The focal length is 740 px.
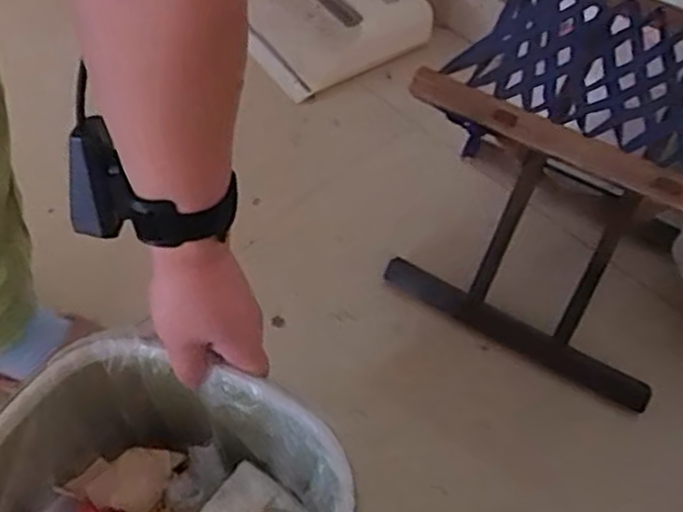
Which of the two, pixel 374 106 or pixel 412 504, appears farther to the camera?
pixel 374 106

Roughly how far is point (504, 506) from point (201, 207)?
1.579 ft

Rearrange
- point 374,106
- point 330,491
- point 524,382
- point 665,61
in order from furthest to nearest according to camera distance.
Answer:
point 374,106, point 524,382, point 665,61, point 330,491

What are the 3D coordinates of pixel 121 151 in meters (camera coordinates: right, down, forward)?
(-0.122, -0.058, 0.410)

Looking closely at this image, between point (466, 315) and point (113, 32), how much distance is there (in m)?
0.590

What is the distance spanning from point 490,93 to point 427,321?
1.030 feet

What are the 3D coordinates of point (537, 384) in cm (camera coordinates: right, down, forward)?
(21.4, 14.0, 80.8)

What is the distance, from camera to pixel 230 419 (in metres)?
0.536

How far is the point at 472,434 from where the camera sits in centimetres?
79.3

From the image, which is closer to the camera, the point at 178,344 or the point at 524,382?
the point at 178,344

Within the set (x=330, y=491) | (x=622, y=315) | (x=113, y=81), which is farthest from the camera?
(x=622, y=315)

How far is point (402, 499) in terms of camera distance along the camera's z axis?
0.738m

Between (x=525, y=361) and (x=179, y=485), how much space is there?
0.417 metres

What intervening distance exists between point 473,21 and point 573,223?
13.53 inches

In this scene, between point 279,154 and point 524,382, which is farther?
point 279,154

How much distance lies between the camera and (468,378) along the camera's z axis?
82.2 centimetres

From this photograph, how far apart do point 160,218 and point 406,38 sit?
73.9 cm

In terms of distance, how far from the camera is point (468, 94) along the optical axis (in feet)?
2.029

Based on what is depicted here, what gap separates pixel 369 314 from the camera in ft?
2.862

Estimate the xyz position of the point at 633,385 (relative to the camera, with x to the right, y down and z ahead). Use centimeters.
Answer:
(30.0, 13.2, 75.7)

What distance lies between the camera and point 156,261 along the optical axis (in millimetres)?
459

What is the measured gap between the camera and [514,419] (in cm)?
79.9

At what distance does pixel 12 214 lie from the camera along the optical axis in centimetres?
65.8
